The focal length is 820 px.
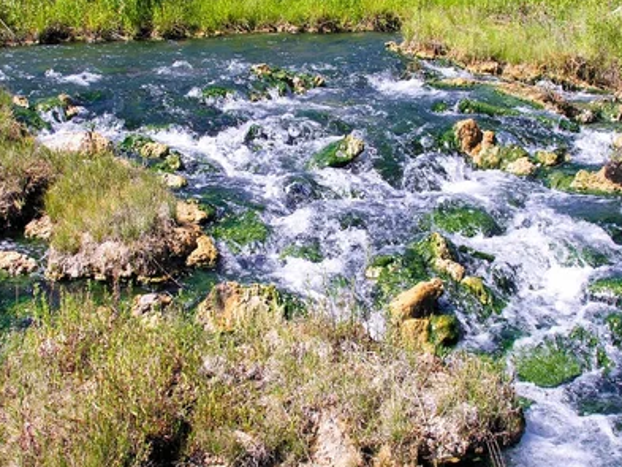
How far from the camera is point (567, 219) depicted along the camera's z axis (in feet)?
29.5

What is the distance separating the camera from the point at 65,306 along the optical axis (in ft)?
20.1

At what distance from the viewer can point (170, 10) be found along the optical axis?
59.4ft

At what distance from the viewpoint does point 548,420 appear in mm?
5904

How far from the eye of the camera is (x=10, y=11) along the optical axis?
57.7 ft

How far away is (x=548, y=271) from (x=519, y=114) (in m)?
4.63

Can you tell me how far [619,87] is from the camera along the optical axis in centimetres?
1383

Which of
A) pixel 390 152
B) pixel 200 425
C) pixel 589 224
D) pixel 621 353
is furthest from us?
pixel 390 152

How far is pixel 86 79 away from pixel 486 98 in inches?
263

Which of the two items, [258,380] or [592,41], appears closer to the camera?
[258,380]

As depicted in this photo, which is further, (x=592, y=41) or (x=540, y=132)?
(x=592, y=41)

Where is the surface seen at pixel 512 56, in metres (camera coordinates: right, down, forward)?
(3.64, -3.22, 14.81)

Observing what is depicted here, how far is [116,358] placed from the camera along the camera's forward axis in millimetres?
5460

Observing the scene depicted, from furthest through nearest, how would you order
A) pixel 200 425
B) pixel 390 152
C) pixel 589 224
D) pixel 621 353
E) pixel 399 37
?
1. pixel 399 37
2. pixel 390 152
3. pixel 589 224
4. pixel 621 353
5. pixel 200 425

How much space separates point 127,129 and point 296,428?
24.3ft

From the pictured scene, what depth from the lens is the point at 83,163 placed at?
9.20m

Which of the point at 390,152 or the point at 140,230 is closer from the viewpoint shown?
the point at 140,230

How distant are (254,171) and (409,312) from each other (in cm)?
414

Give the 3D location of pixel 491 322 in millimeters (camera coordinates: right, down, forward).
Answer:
(1575, 773, 7183)

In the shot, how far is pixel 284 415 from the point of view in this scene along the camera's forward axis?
531 centimetres

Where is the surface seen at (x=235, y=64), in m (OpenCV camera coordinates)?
(-1.40, -3.13, 15.01)

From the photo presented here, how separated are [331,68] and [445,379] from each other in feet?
32.9

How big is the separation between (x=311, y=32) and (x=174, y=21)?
3.09 m
